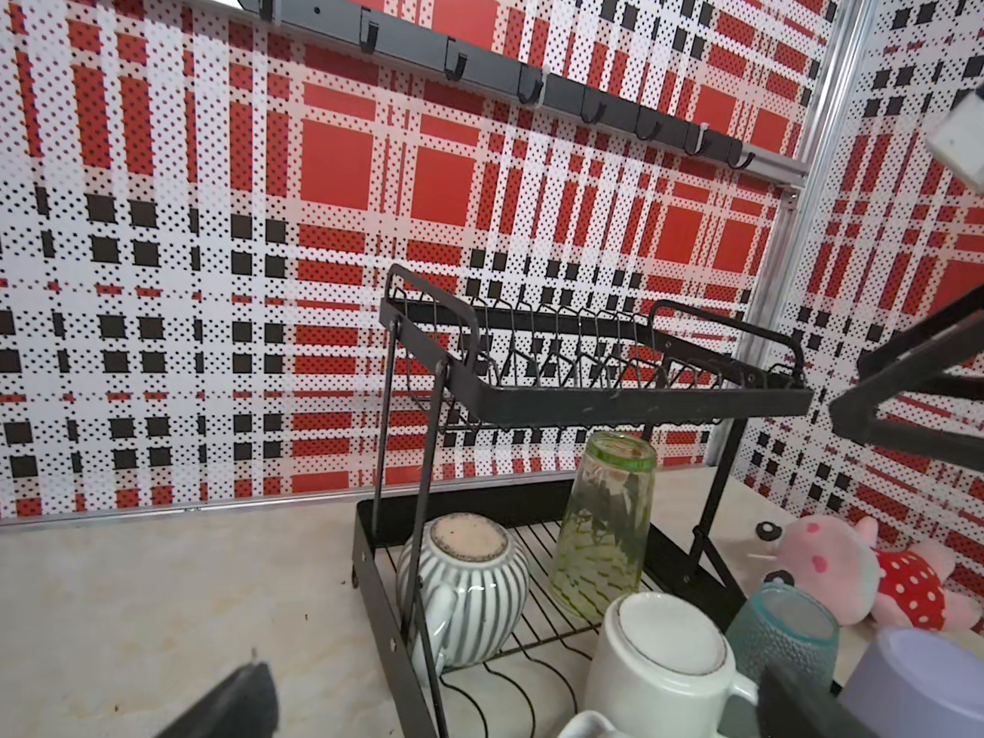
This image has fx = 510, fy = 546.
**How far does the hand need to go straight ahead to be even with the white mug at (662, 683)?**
It's 0.130 m.

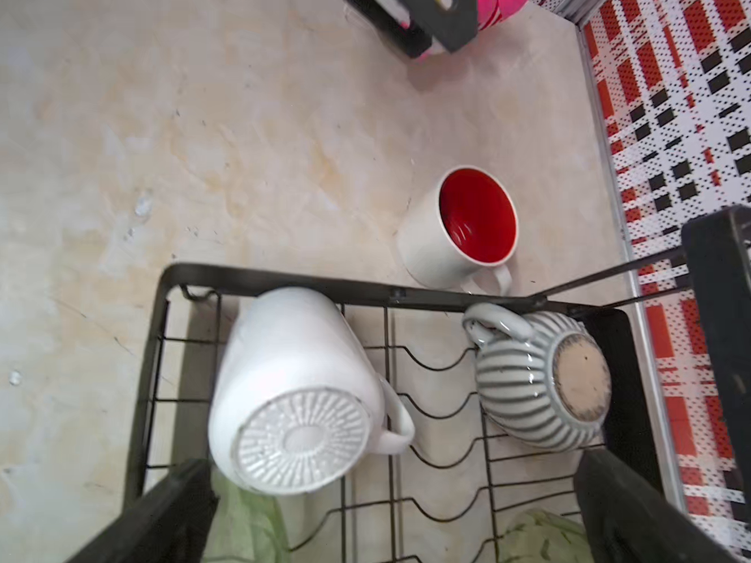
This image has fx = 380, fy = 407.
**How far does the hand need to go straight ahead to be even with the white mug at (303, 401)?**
It's 0.082 m.

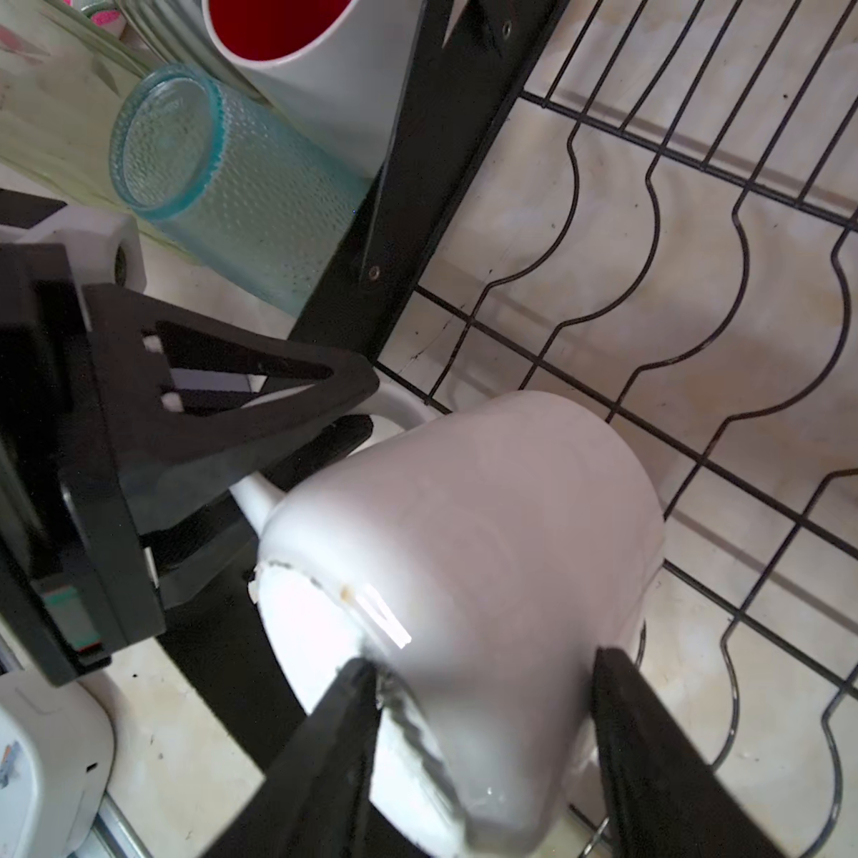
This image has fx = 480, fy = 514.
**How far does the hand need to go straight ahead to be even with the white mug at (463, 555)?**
It's 0.006 m.

